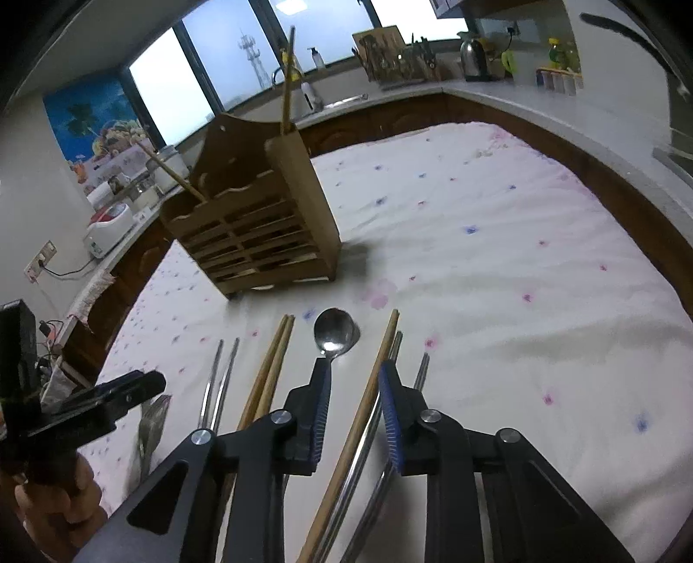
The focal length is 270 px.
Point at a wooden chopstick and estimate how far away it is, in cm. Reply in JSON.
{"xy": [367, 403], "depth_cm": 15.9}
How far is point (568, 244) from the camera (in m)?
0.179
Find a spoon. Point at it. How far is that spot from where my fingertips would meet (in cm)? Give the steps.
Where the fingertips would meet: at (353, 370), depth ≈ 12.9 cm
Spoon: at (335, 331), depth ≈ 19.4 cm
Ahead = object depth − fingertip depth = 19.4 − 12.9 = 6.5 cm
Right of the fingertips ≈ -1.3 cm
Down from the fingertips ≈ -1.1 cm
Distance = √(ahead² + right² + down²) = √(6.5² + (-1.3)² + (-1.1)²) = 6.7 cm
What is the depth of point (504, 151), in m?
0.326
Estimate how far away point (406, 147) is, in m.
0.433
